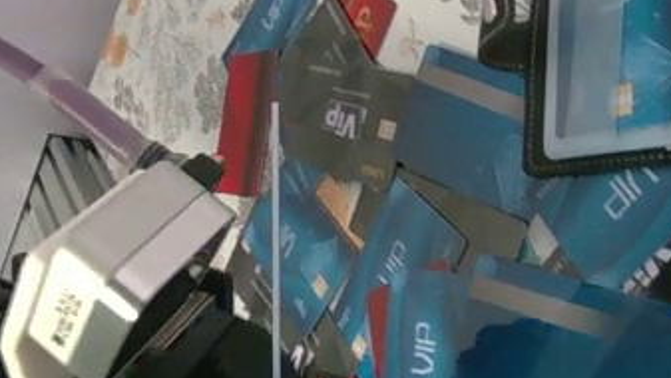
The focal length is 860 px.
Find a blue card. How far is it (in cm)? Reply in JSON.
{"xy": [283, 6], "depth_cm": 49.5}
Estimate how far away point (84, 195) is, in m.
0.692
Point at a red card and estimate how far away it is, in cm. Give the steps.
Location: (247, 116)
Opposite edges: (237, 193), (254, 55)
Apparent size = sqrt((254 - 237)**2 + (193 - 55)**2) = 139 px
Real size ~ 8.3 cm
Distance = focal length * real size / apparent size = 860 * 8.3 / 139 = 51.4 cm
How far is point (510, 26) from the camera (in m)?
0.337
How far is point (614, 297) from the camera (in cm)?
28.1
